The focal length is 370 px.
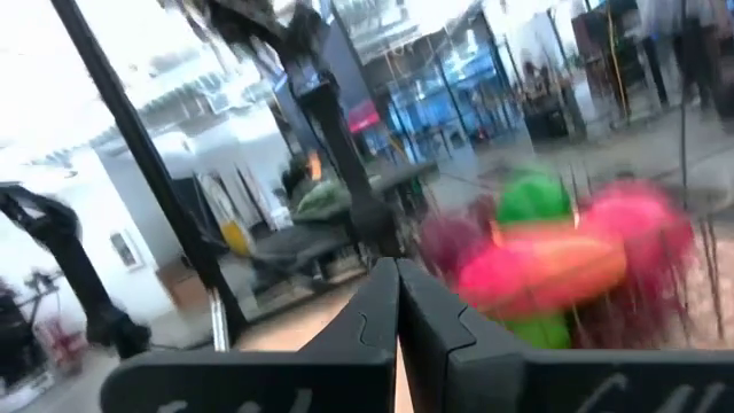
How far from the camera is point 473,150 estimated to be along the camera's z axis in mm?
4605

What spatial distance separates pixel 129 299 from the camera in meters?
4.912

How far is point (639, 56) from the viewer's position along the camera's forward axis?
145.33 inches

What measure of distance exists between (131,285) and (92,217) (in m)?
1.023

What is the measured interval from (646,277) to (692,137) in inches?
160.46

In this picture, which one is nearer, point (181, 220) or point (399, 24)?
point (181, 220)

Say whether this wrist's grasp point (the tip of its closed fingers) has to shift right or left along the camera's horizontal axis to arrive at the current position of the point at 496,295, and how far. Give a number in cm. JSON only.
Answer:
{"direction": "right", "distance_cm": 8.7}

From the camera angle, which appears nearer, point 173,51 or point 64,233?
point 64,233

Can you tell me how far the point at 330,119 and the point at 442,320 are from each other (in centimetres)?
69.0

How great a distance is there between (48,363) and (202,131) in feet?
11.116

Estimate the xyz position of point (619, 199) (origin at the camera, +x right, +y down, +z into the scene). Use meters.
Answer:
(0.228, -0.010, 0.328)

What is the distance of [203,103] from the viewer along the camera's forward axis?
15.864 ft

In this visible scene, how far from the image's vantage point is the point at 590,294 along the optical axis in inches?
10.75

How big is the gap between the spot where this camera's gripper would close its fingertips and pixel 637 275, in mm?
269

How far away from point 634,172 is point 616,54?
4.910ft

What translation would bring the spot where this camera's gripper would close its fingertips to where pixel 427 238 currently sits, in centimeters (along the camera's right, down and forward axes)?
(5.3, 1.0, 26.7)

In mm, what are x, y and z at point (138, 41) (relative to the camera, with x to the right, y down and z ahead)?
(-2510, -1871, 4085)

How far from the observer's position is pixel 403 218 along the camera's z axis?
2.560 ft

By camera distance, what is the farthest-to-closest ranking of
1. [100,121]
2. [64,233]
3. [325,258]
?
[100,121]
[325,258]
[64,233]

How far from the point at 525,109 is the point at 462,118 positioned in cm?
72.1

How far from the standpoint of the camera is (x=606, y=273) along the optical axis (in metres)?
0.270

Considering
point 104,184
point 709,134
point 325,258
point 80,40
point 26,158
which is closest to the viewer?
point 80,40

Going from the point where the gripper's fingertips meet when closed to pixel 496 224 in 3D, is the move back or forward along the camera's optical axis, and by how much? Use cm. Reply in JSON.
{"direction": "forward", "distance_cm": 25.5}

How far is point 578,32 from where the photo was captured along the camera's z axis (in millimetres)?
3901

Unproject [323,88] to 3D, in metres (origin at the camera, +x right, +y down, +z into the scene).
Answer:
(-0.077, -0.235, 0.718)

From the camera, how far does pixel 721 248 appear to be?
40.5 cm

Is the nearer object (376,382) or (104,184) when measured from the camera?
(376,382)
